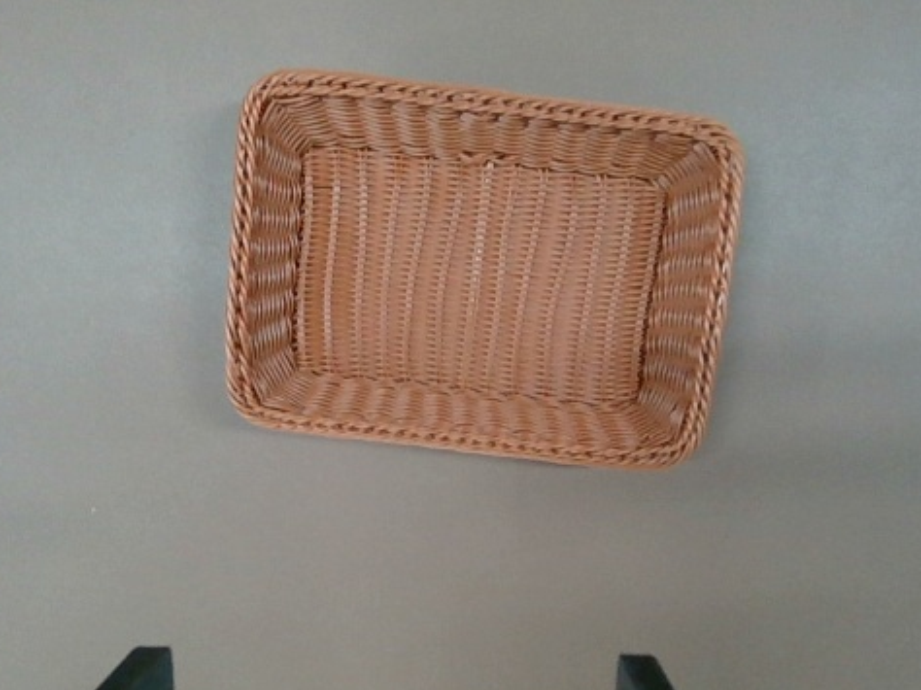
Prompt: Before I go further, how long is the basket? Use cm. A rough figure will do.
Response: 31 cm.

Prompt: Grasp planning: width of the basket? Use cm. A rough figure will do.
Response: 22 cm.

Prompt: Can you tell how far the basket is from the camera? Use cm. A rough figure will do.
Response: 52 cm.

